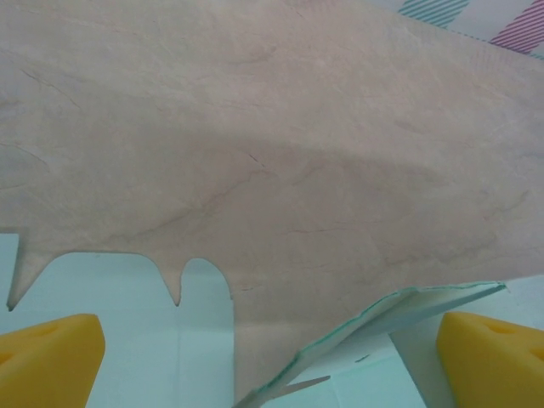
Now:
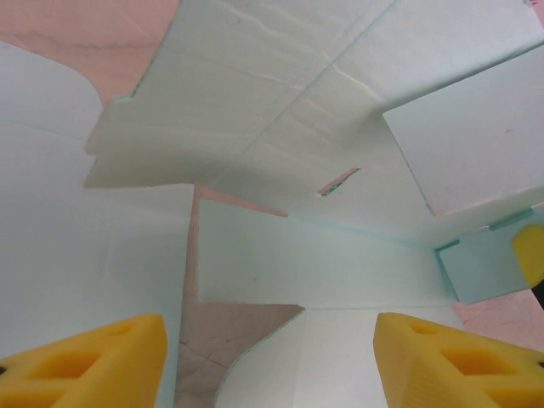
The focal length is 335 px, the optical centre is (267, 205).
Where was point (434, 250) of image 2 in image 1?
hidden
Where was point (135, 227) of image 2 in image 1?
[194, 364]
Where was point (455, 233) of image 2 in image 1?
hidden
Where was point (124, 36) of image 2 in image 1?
[170, 213]
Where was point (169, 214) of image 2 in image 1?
[218, 348]
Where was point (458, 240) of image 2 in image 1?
hidden
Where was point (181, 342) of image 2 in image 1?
out of view
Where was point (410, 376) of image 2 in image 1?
on the gripper
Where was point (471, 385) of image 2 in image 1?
on the gripper
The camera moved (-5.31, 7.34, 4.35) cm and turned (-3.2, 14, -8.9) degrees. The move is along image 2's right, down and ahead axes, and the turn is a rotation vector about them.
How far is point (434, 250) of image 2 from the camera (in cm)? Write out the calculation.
In image 1: hidden, so can't triangulate
Estimated depth: about 22.8 cm
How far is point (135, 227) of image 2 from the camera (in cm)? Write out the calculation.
In image 1: (194, 364)
Lens distortion: small
Corrected for the turn = (194, 364) rotated by (3.2, -14, 8.9) degrees = (80, 335)
Parallax in y = 335 - 227 = 108 px
Pixels from centre = 335 - 205 = 130 px
Depth = (focal length * move down - pixels from centre * move ahead) / parallax = (335 * 7.34 - 130 * 4.35) / 108 = (2458.9 - 565.5) / 108 = 1893.4 / 108 = 17.5 cm
